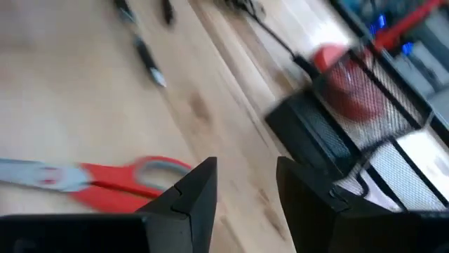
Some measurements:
How should I move, left or right, to get my gripper in line with the scissors at (x=92, y=178)?
(A) right
(B) left
B
Please report the up or down distance, in the wrist camera image, between the gripper's pointing line and the scissors at (x=92, y=178).
(A) up: 33 millimeters
(B) down: 33 millimeters
B
would 89 millimeters of forward travel leave the gripper short of the scissors at (x=92, y=178)
(A) Yes
(B) No
B
